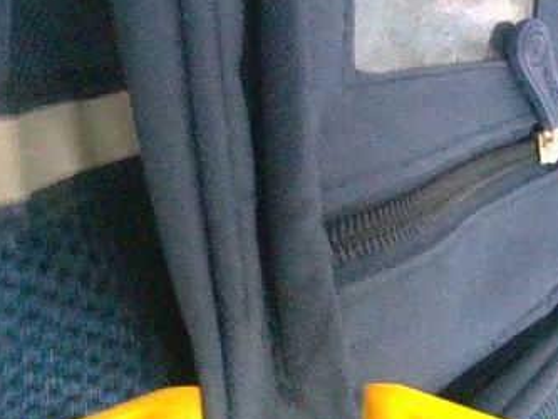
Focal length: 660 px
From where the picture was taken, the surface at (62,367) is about 0.090 m away.
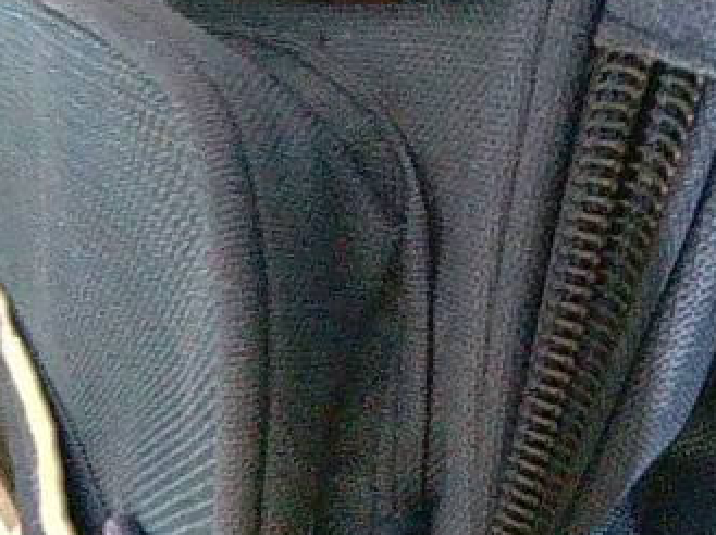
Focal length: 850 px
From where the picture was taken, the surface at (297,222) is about 0.114 m away.
